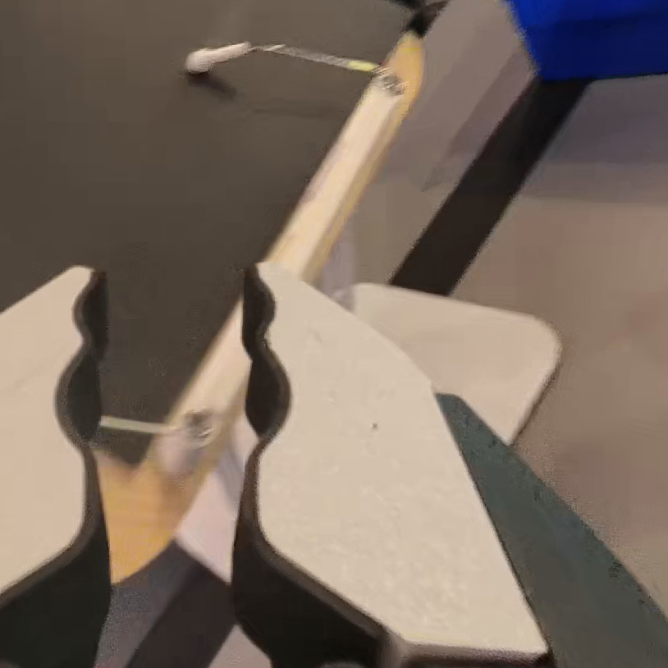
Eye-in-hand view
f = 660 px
The camera sees the surface at (397, 50) at a depth of 36 centimetres.
Between the surface at (16, 606) and the surface at (315, 196), the nearer to the camera turns out to be the surface at (16, 606).
Measured in 3D, the distance from the surface at (397, 50) to the surface at (16, 606) is 35 centimetres.
Comparing the surface at (111, 284) with the surface at (371, 552), the nearer to the camera is the surface at (371, 552).
Looking through the camera, the surface at (598, 368) is about 40 centimetres away.
Seen from the camera, the surface at (15, 291) lies at a depth of 24 centimetres.
